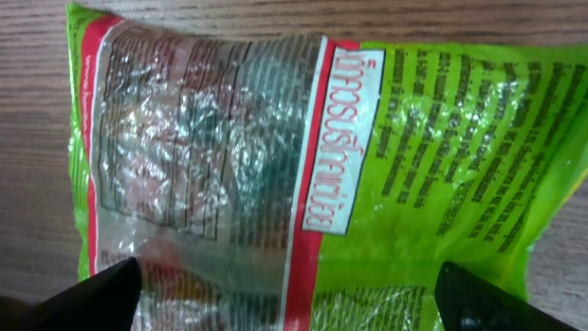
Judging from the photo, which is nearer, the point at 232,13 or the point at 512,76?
the point at 512,76

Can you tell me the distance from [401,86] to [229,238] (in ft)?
0.207

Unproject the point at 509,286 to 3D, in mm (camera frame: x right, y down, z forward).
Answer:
(67, 38, 96)

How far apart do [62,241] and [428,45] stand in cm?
17.3

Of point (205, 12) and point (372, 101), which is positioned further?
point (205, 12)

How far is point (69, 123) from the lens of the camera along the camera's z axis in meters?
0.125

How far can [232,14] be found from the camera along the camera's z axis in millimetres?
101

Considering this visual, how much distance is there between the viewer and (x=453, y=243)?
8.8 centimetres

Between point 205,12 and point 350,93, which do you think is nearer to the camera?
point 350,93

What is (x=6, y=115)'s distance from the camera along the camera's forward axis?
0.131 m

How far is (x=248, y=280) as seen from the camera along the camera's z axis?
3.72 inches

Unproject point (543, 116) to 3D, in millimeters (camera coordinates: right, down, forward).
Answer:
(62, -12, 76)

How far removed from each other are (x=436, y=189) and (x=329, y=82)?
0.040m

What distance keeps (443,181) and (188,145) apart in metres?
0.070

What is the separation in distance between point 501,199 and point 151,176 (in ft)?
0.327

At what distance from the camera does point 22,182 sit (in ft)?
0.452

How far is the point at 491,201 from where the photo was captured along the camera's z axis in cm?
8.4

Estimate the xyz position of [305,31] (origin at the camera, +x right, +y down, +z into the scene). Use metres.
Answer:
(0.004, -0.043, 0.098)

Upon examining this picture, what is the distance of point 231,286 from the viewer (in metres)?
0.096

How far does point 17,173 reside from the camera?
137mm

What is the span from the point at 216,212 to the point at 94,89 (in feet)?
0.177

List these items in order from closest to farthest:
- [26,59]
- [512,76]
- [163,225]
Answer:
[512,76] < [163,225] < [26,59]

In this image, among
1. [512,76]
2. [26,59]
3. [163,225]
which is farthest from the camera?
[26,59]
